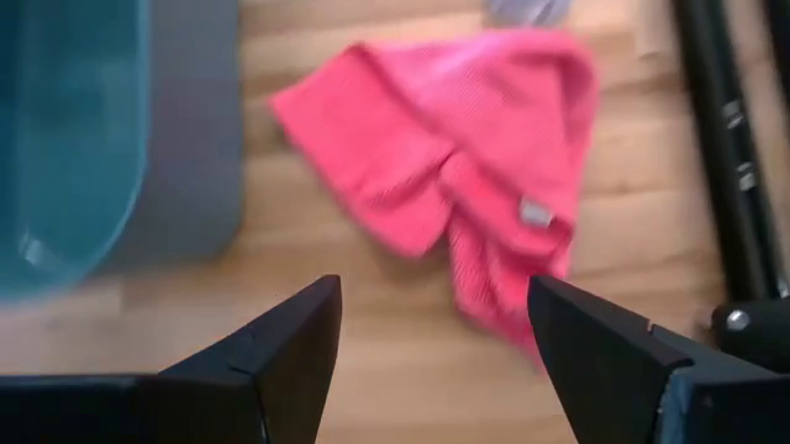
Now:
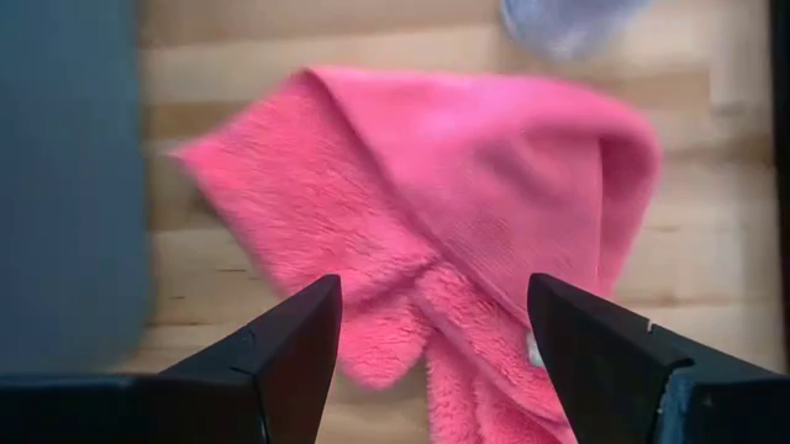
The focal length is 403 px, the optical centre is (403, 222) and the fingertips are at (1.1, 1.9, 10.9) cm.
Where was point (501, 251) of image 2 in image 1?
[497, 141]
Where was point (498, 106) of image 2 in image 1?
[486, 48]
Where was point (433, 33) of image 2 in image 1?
[440, 17]
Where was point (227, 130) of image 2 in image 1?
[301, 86]
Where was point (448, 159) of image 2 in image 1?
[455, 84]
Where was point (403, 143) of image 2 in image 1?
[423, 81]
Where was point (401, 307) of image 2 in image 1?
[429, 193]
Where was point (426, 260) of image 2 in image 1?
[445, 154]
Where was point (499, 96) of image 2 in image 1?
[487, 43]
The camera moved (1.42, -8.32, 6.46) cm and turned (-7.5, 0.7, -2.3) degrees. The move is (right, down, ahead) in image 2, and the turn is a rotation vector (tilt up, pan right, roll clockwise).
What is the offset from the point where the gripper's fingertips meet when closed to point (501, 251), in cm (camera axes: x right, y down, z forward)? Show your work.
Same point in image 1: (497, 141)
Lens distortion: small
Corrected for the turn = (497, 141) rotated by (7.5, -0.7, 2.3) degrees = (499, 89)
Parallax in y = 89 - 251 = -162 px
Pixels from centre = 89 - 222 = -133 px
Depth = (focal length × move down - pixels from centre × move ahead) / parallax = (403 × (-8.32) - (-133) × 6.46) / (-162) = (-3352.96 - (-859.18)) / (-162) = -2493.78 / (-162) = 15.4 cm
Right of the camera = (x - centre x) × depth / focal length = (501 - 403) × 15.4 / 403 = 3.7 cm
Down from the camera = (y - centre y) × depth / focal length = (251 - 222) × 15.4 / 403 = 1.1 cm
From the fingertips = (right, down, depth) - fingertips = (3.7, 1.1, 15.4) - (1.1, 1.9, 10.9) = (2.6, -0.8, 4.5) cm
Is that point where the fingertips would close? no
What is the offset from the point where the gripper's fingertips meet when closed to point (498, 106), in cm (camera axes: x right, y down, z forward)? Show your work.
Same point in image 1: (486, 48)
Lens distortion: small
Corrected for the turn = (486, 48) rotated by (7.5, -0.7, 2.3) degrees = (495, -14)
Parallax in y = -14 - 106 = -120 px
Pixels from centre = -14 - 222 = -236 px
Depth = (focal length × move down - pixels from centre × move ahead) / parallax = (403 × (-8.32) - (-236) × 6.46) / (-120) = (-3352.96 - (-1524.56)) / (-120) = -1828.4 / (-120) = 15.2 cm
Right of the camera = (x - centre x) × depth / focal length = (498 - 403) × 15.2 / 403 = 3.6 cm
Down from the camera = (y - centre y) × depth / focal length = (106 - 222) × 15.2 / 403 = -4.4 cm
From the fingertips = (right, down, depth) - fingertips = (3.6, -4.4, 15.2) - (1.1, 1.9, 10.9) = (2.5, -6.3, 4.3) cm
Is that point where the fingertips would close? no
